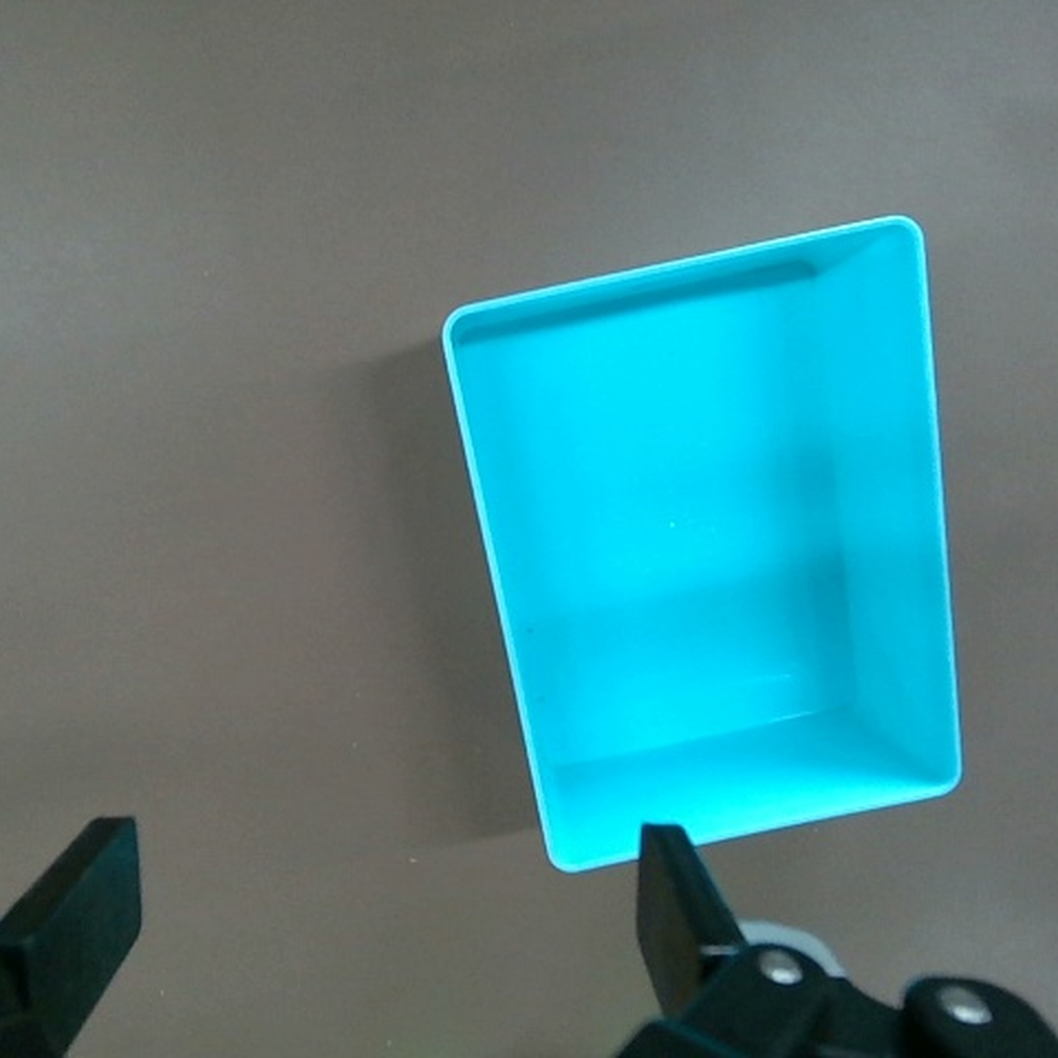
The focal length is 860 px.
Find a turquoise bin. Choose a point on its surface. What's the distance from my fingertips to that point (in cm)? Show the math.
Where the fingertips would meet: pixel (396, 843), depth ≈ 16.4 cm
Turquoise bin: pixel (699, 439), depth ≈ 53.2 cm
Forward = object depth − fingertip depth = 53.2 − 16.4 = 36.8 cm
Right of the fingertips ≈ 16.5 cm
Down from the fingertips ≈ -11.8 cm
Total distance = √(forward² + right² + down²) = √(36.8² + 16.5² + (-11.8)²) = 42.0 cm
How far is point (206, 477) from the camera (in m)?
0.529
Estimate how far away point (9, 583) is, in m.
0.539
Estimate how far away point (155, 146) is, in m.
0.486
